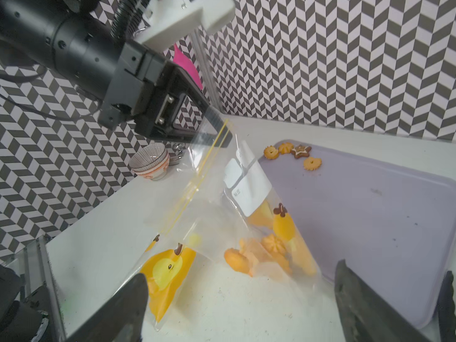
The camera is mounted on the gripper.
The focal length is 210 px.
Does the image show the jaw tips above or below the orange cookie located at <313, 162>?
Below.
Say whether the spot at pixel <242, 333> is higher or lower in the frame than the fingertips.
Lower.
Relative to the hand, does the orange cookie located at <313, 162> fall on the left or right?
right
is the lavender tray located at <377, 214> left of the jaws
No.
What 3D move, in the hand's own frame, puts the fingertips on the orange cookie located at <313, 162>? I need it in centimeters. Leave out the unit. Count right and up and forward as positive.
(21.6, -13.4, 37.1)
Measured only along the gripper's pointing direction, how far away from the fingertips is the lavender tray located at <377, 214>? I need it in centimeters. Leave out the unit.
21.8
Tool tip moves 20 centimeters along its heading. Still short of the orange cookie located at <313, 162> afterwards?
Yes.
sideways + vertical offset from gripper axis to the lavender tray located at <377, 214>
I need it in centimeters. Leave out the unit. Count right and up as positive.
(26.7, -14.7)
